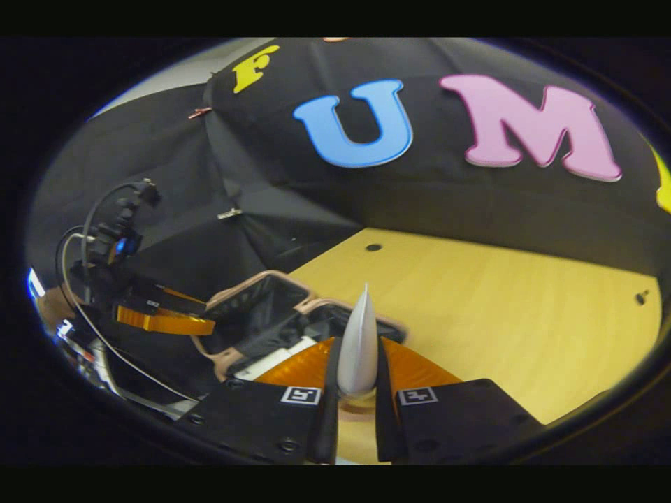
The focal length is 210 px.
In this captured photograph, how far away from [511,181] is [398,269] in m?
0.40

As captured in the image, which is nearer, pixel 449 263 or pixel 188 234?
pixel 449 263

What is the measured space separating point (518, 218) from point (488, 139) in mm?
241

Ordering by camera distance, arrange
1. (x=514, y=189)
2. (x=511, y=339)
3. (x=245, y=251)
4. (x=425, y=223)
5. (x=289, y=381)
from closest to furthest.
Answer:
(x=289, y=381), (x=511, y=339), (x=514, y=189), (x=425, y=223), (x=245, y=251)

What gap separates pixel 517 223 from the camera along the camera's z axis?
0.38 metres

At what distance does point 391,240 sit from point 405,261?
0.12m

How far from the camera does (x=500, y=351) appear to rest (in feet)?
0.77

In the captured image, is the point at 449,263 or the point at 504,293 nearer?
the point at 504,293

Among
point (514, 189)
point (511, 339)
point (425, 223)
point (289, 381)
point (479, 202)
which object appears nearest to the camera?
point (289, 381)

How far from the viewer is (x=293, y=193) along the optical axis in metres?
0.61

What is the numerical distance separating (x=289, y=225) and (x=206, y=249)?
357 mm

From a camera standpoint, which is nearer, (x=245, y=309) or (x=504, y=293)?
(x=504, y=293)

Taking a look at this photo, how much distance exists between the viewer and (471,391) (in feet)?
0.17

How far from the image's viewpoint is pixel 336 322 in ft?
1.28

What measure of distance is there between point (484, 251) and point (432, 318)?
0.29m

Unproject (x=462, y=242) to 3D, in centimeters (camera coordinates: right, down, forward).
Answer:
(36.9, -3.7, 53.9)

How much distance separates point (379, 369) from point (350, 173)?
58.0 cm

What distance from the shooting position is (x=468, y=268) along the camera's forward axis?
44.4 cm

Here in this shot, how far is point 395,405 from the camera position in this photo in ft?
0.19

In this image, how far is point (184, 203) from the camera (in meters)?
0.55

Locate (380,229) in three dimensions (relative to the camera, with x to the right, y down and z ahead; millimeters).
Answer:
(152, -86, 709)

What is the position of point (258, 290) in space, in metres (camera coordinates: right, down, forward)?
(-0.190, 0.104, 0.489)

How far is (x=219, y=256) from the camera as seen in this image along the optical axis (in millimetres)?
740
